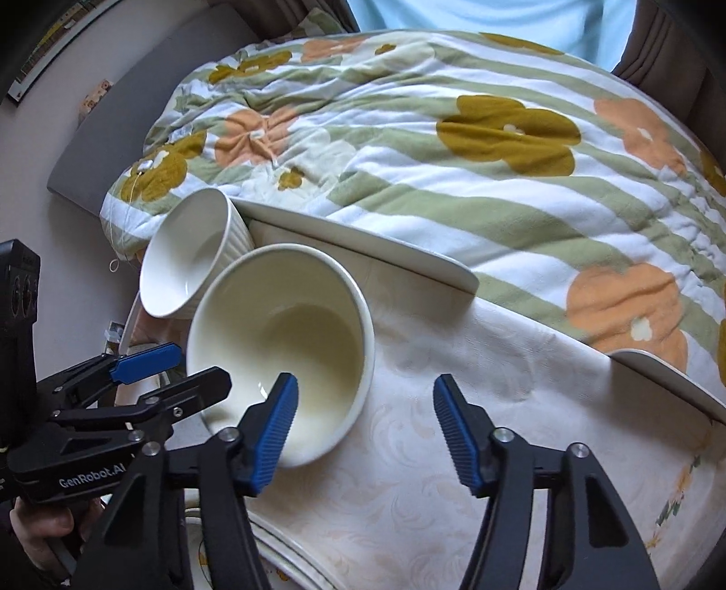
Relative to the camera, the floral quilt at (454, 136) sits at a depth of 40.7 centimeters.
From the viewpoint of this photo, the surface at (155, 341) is 23.0 centimeters away.
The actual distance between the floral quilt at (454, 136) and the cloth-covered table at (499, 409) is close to 45.9 centimeters.
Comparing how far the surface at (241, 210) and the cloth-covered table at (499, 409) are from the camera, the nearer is the cloth-covered table at (499, 409).
